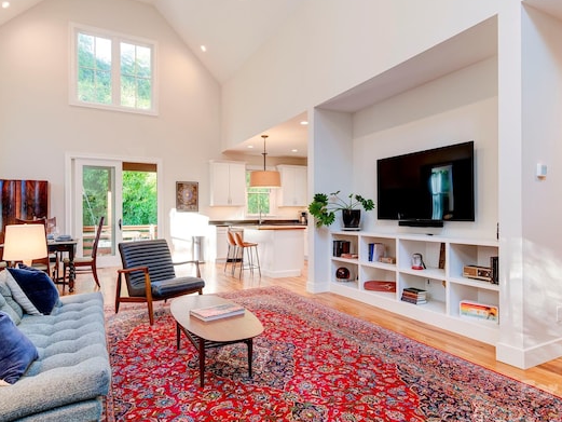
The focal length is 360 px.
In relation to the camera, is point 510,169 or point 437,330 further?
point 437,330

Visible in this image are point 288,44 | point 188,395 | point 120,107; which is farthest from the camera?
point 120,107

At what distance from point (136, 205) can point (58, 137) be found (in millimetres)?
2079

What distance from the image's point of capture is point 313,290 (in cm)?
522

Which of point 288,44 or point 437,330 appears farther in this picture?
point 288,44

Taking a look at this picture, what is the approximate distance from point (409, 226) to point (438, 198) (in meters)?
0.65

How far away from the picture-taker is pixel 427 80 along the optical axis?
13.9 ft

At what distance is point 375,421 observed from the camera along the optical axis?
6.59ft

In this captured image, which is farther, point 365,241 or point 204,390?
point 365,241

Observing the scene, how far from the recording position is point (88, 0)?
755cm

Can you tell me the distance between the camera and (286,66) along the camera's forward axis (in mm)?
6015

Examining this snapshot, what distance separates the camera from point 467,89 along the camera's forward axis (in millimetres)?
3872

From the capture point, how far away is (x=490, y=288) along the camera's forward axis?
3.17 meters

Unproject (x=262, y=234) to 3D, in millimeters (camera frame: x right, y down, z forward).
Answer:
(-341, 447, 6742)

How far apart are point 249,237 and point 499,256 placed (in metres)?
4.92

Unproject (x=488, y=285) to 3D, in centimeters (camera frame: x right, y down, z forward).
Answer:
(186, 67, 320)

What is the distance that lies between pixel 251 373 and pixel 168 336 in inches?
47.9

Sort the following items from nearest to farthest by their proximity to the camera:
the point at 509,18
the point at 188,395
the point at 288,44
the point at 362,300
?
the point at 188,395 < the point at 509,18 < the point at 362,300 < the point at 288,44

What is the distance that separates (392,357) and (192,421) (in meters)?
1.62

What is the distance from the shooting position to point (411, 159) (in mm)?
4439

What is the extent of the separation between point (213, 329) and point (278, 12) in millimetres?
5316

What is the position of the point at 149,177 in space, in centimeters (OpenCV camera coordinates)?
(-316, -80, 872)

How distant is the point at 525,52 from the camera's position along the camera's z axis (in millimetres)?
2732
